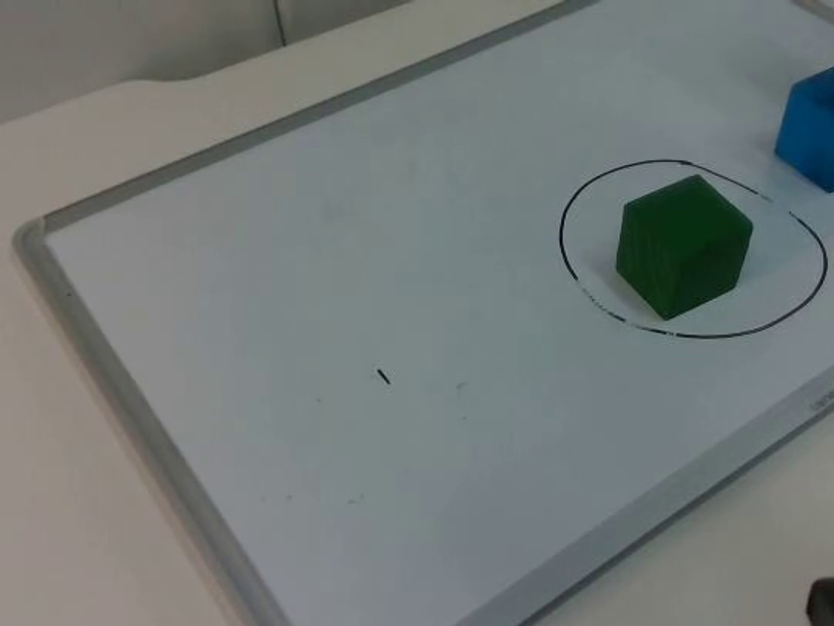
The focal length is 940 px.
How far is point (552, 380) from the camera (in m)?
0.495
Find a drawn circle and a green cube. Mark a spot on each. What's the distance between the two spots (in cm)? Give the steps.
Drawn circle: at (786, 270), depth ≈ 54.3 cm
Green cube: at (683, 235), depth ≈ 48.9 cm
Gap in the image plane ≈ 7.0 cm
Depth gap = 54.3 − 48.9 = 5.4 cm
Total distance = √(gap in the image plane² + depth gap²) = √(7.0² + 5.4²) = 8.8 cm
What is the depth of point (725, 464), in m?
0.459
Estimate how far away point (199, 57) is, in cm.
72.5
